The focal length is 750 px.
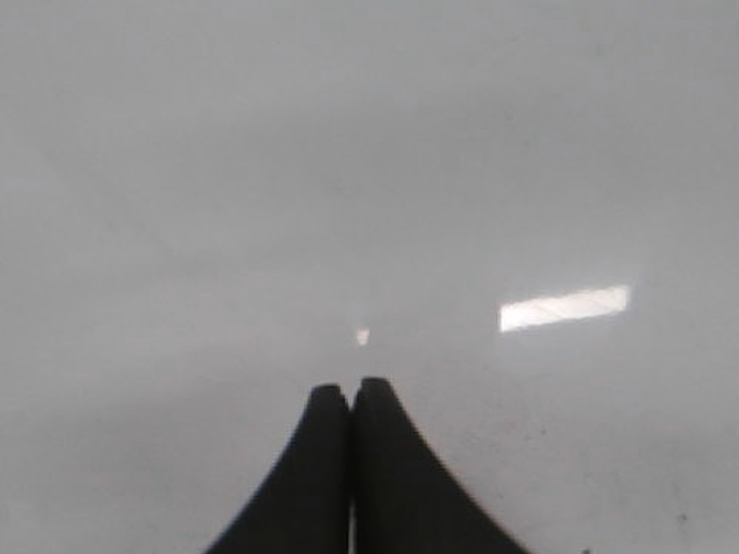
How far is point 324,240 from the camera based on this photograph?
0.607 ft

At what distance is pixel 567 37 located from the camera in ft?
0.581

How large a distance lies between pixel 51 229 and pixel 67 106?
1.29 inches

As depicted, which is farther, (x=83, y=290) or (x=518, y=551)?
(x=83, y=290)

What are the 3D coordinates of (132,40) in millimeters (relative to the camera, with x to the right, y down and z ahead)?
(-62, -61, 190)

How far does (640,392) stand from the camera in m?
0.177

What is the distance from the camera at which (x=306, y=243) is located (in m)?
0.186

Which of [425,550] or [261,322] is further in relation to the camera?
[261,322]

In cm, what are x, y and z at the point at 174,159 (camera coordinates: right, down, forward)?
(-5.0, -3.0, 18.9)

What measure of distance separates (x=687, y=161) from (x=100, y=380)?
0.153m

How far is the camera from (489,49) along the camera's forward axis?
179 millimetres

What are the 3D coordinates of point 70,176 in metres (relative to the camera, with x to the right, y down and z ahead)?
(-0.078, -0.026, 0.193)

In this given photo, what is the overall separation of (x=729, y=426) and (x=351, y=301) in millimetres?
91

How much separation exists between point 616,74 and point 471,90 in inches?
1.33

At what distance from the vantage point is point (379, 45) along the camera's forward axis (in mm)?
183

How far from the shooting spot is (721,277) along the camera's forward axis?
0.174 metres

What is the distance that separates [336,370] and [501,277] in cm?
4.6

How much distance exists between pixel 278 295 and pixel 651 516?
0.101 metres

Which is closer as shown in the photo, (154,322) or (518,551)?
(518,551)

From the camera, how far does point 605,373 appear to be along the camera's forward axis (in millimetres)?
178

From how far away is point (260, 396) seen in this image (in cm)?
18.8
